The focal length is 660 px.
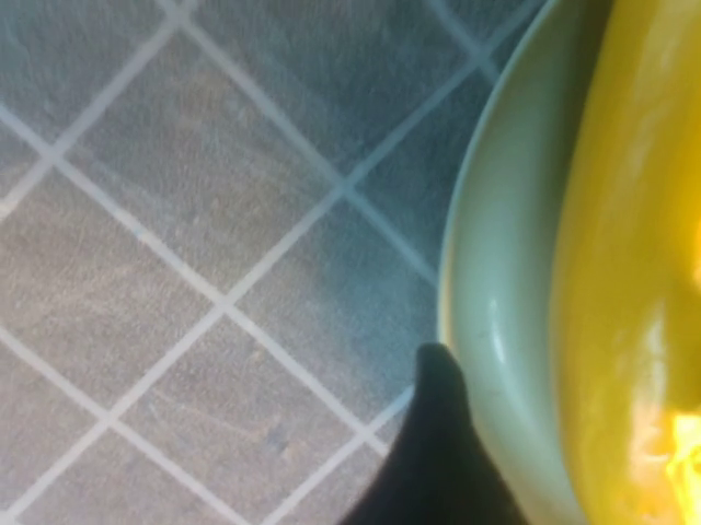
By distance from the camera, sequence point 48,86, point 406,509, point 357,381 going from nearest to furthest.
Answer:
point 406,509, point 48,86, point 357,381

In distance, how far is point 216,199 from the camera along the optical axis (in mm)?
146

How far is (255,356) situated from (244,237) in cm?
2.9

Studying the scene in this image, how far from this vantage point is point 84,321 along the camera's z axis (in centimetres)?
15.2

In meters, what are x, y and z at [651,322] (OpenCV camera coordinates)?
(0.055, 0.008, 0.121)

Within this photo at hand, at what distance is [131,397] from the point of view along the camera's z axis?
158mm

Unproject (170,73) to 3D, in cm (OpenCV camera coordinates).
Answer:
(-3.7, -4.2, 13.8)

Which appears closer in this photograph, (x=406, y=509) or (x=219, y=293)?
(x=406, y=509)

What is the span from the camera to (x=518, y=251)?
14.9 cm

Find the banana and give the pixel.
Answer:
(624,275)

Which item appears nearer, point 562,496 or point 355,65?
point 355,65

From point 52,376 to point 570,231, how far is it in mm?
118

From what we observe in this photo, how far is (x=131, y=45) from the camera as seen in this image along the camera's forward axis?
13.5cm

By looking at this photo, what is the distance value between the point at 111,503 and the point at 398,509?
0.404 feet

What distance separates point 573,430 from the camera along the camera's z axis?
0.135 metres

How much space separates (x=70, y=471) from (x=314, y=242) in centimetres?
8.2

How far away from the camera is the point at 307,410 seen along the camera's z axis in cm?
16.3

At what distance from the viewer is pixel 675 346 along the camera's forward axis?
0.122 m
